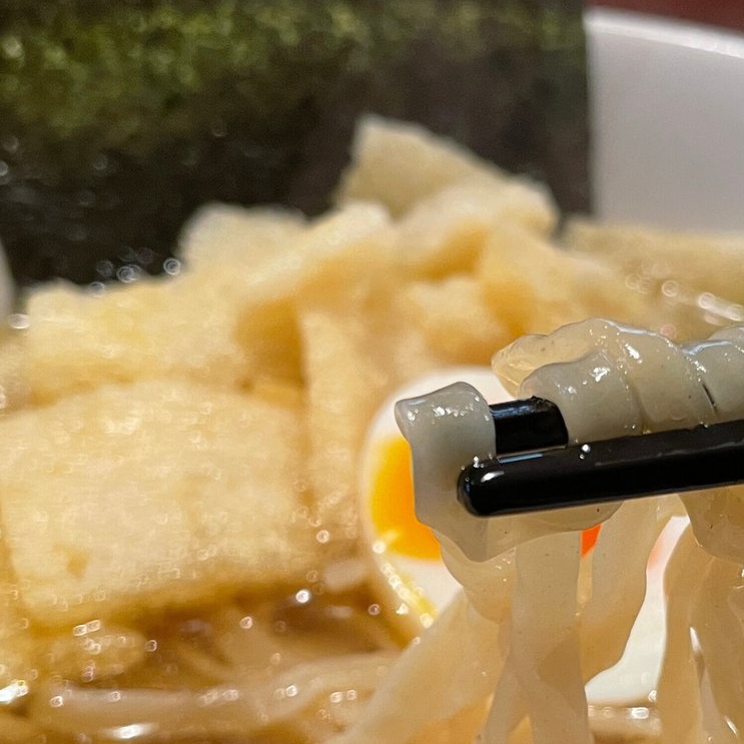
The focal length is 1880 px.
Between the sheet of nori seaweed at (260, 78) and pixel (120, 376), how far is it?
around 4.8 cm
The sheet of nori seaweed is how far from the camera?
around 25.0 cm
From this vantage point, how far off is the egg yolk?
around 22.3 cm
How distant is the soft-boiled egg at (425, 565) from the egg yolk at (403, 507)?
around 0.9 cm
